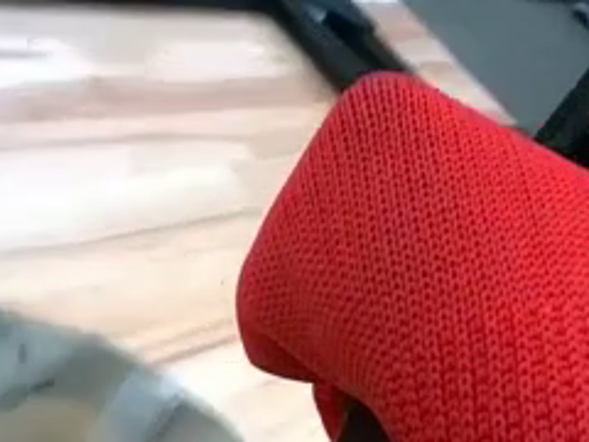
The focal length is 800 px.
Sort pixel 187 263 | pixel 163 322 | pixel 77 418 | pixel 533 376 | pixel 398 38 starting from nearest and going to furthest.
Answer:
1. pixel 533 376
2. pixel 77 418
3. pixel 163 322
4. pixel 187 263
5. pixel 398 38

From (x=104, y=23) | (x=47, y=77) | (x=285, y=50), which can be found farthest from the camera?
(x=285, y=50)

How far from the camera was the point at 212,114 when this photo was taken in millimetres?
505

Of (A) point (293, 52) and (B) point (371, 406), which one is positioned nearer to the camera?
(B) point (371, 406)

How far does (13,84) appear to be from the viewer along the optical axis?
1.459 feet

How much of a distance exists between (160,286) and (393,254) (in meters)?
0.304

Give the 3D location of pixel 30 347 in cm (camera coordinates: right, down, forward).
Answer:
(-4.8, 2.4, 16.0)

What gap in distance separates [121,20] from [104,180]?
15.1 cm

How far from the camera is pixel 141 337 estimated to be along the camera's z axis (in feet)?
1.181

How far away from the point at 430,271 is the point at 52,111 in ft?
1.262

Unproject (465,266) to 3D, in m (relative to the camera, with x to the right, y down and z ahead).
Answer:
(0.019, 0.005, 0.086)

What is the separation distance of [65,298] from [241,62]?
0.827ft

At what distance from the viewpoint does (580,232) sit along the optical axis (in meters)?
0.090

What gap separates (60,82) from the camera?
46.3 centimetres

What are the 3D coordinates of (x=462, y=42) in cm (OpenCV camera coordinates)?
(63.8, -67.2, 301.5)

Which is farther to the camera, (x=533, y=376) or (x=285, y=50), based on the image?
(x=285, y=50)

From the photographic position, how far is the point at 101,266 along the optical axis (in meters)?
0.381

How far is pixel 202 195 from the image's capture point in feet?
1.465

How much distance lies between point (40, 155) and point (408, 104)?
0.339 meters

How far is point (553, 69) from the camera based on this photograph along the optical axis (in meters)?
3.251

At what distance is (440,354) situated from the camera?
82 mm

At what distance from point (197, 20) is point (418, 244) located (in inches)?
20.04

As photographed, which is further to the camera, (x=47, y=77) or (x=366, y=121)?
(x=47, y=77)
